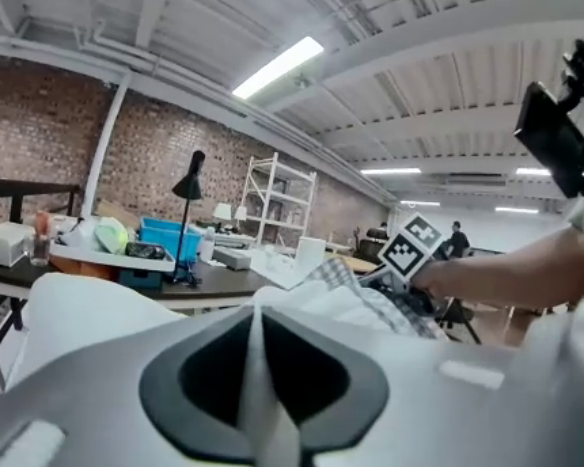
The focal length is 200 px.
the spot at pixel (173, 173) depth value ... 238.4 centimetres
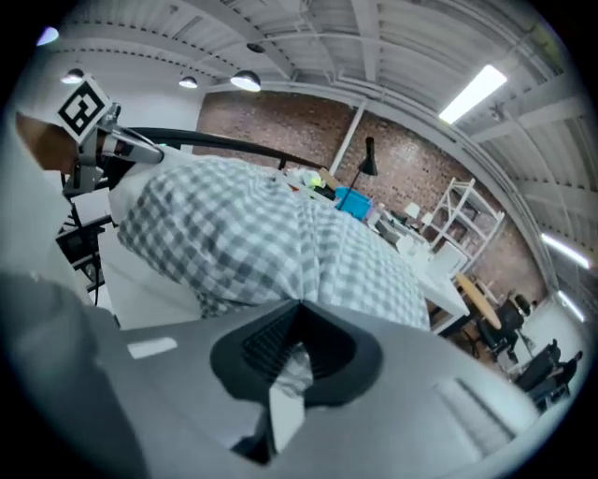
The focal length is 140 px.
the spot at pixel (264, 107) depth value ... 281.9 centimetres
